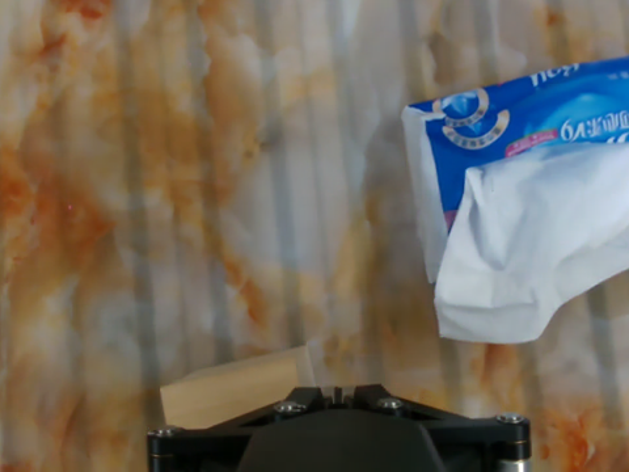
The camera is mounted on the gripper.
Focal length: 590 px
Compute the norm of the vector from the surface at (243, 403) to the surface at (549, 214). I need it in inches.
~6.2in
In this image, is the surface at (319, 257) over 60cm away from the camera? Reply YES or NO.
NO
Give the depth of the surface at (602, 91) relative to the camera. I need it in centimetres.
~26.5cm
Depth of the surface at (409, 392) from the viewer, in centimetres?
~31.1cm
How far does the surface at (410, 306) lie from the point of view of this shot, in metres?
~0.315m
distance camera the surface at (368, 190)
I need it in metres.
~0.323m
